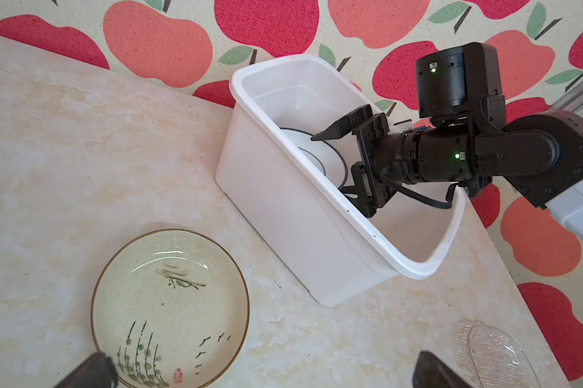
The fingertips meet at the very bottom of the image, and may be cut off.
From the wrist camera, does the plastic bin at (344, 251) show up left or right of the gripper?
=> Right
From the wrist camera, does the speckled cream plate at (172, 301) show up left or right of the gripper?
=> Left
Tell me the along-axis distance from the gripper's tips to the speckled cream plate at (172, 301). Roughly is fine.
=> About 22 cm
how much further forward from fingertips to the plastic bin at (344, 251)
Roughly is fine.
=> About 24 cm
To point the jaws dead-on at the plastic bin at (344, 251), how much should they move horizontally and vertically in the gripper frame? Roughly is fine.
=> 10 cm right; 15 cm down
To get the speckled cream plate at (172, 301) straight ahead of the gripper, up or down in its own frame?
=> Down
